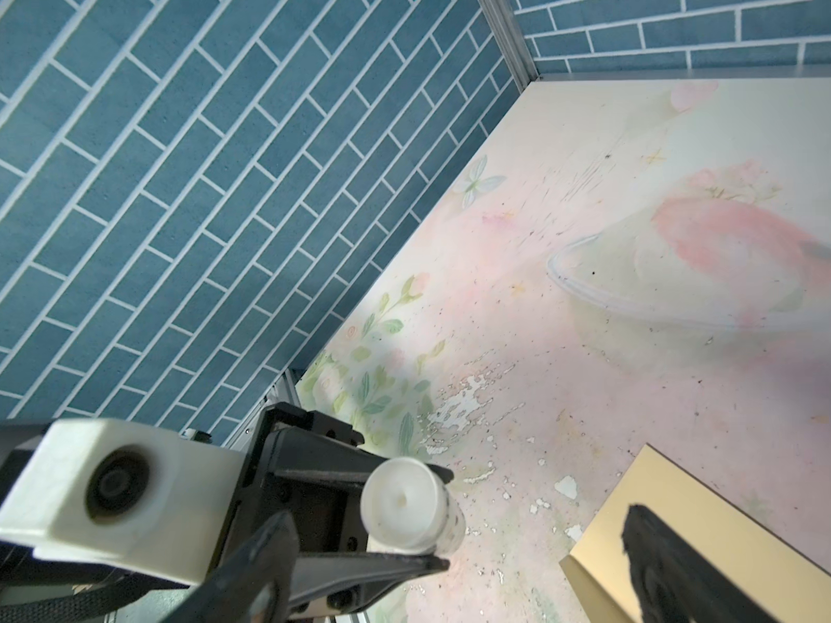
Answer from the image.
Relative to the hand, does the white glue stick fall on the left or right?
Left
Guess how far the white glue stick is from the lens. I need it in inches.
4 in
